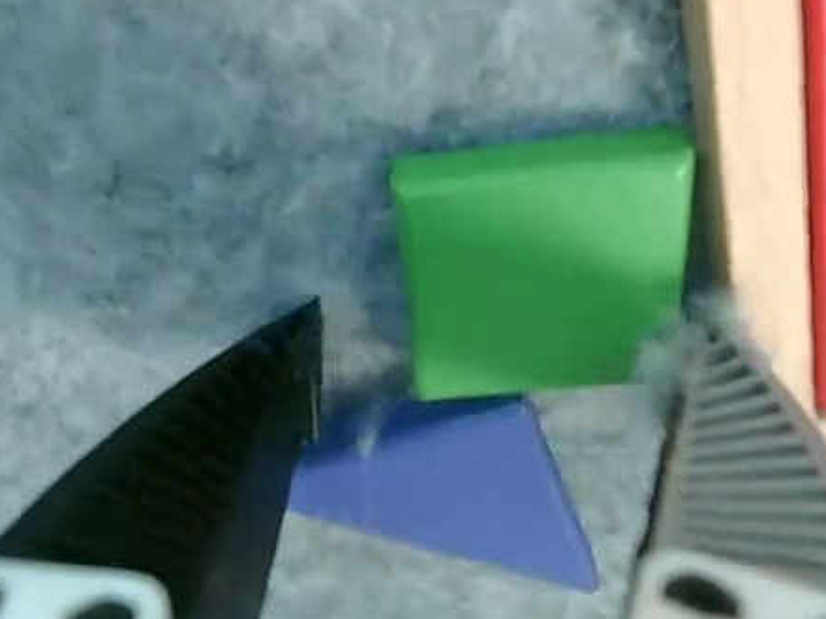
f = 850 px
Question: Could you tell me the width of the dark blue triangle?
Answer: Around 3.9 cm.

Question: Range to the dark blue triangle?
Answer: Around 12.6 cm.

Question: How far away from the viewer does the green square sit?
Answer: Around 10.5 cm.

